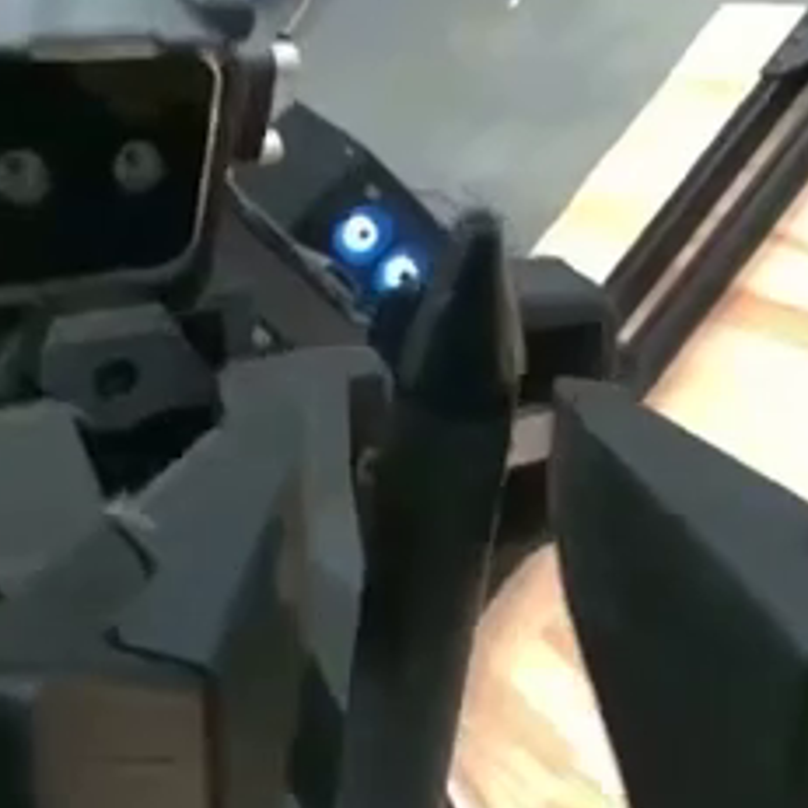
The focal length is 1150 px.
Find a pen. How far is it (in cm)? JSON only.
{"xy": [435, 442], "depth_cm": 9.4}
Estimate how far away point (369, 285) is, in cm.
203.7
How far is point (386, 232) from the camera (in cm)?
204.5
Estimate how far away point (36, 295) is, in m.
0.180
